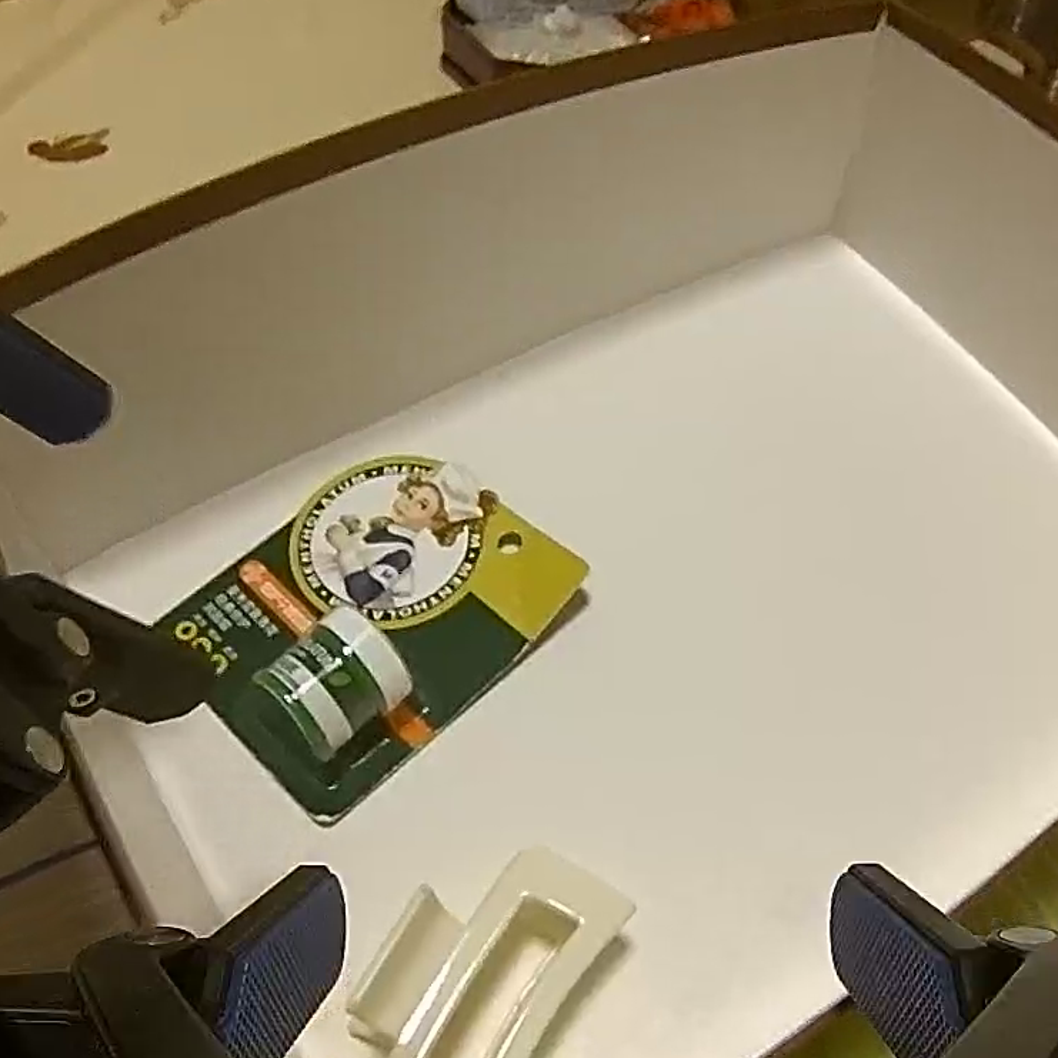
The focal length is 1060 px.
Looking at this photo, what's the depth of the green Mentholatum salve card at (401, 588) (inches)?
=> ~12.3in
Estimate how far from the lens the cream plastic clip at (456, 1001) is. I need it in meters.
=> ~0.234m
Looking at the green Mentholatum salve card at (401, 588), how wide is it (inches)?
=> ~4.2in
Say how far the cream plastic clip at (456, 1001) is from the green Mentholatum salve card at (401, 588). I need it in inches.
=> ~5.0in
